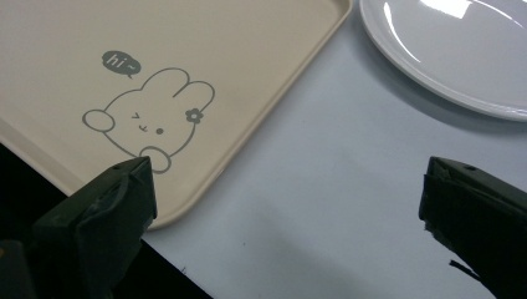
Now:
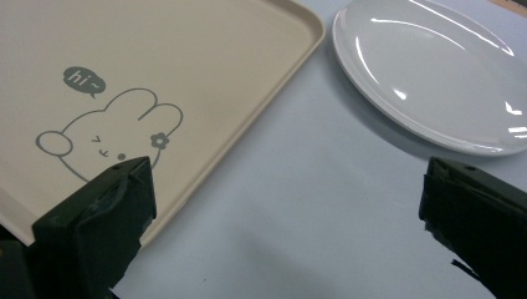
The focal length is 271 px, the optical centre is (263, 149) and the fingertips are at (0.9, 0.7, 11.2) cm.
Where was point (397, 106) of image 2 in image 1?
[433, 76]
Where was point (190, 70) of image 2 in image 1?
[219, 49]
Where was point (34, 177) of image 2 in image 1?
[82, 150]
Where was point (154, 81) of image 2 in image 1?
[186, 61]
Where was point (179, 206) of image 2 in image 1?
[208, 185]
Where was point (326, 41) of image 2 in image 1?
[353, 14]
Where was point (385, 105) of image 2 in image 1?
[421, 75]
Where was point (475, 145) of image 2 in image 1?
[520, 110]
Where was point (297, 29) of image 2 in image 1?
[323, 5]
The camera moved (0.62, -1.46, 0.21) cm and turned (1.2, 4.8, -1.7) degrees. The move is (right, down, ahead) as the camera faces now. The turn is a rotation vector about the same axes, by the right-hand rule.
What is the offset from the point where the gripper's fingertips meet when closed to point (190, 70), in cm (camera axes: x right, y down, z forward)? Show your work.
In image 1: (219, 49)
Lens distortion: small
With the camera's turn undone = (219, 49) rotated by (-1.2, -4.8, 1.7) degrees = (199, 52)
Parallax in y = 52 - 70 = -18 px
Pixels from centre = 52 - 149 = -97 px
Depth = (focal length × move down - pixels from centre × move ahead) / parallax = (271 × (-1.46) - (-97) × 0.21) / (-18) = (-395.66 - (-20.37)) / (-18) = -375.29 / (-18) = 20.8 cm
Right of the camera = (x - centre x) × depth / focal length = (190 - 263) × 20.8 / 271 = -5.6 cm
Down from the camera = (y - centre y) × depth / focal length = (70 - 149) × 20.8 / 271 = -6.1 cm
From the fingertips = (right, down, depth) - fingertips = (-5.6, -6.1, 20.8) - (0.9, 0.7, 11.2) = (-6.5, -6.8, 9.6) cm
Would closing now pinch that exact spot? no
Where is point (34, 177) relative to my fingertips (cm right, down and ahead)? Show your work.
In image 1: (82, 150)
Lens distortion: small
With the camera's turn undone = (82, 150) rotated by (-1.2, -4.8, 1.7) degrees = (47, 150)
Parallax in y = 150 - 177 = -27 px
Pixels from centre = 150 - 149 = 1 px
Depth = (focal length × move down - pixels from centre × move ahead) / parallax = (271 × (-1.46) - 1 × 0.21) / (-27) = (-395.66 - 0.21) / (-27) = -395.87 / (-27) = 14.7 cm
Right of the camera ≈ -12.6 cm
Down from the camera ≈ 1.6 cm
From the fingertips = (right, down, depth) - fingertips = (-12.6, 1.6, 14.7) - (0.9, 0.7, 11.2) = (-13.5, 0.9, 3.5) cm
Would closing now pinch that exact spot? no
